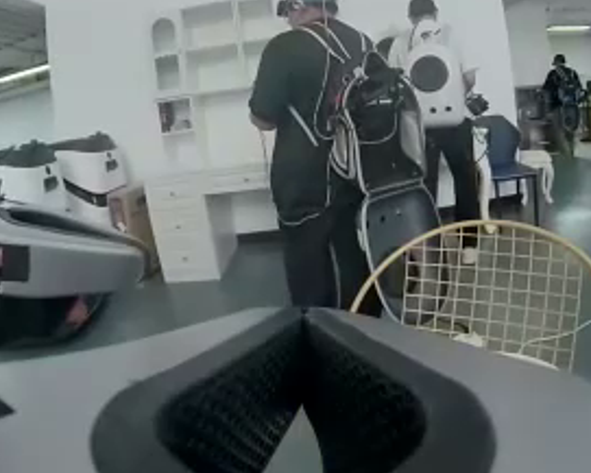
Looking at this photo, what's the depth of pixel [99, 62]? 216 centimetres
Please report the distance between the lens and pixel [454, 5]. 194 centimetres
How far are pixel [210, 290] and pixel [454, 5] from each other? 272 centimetres
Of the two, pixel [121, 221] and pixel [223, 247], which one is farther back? pixel [223, 247]
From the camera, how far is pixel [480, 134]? 191 centimetres
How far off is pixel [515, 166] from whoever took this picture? 209 centimetres
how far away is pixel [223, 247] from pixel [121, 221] 72 centimetres
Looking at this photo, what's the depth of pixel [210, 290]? 210 centimetres
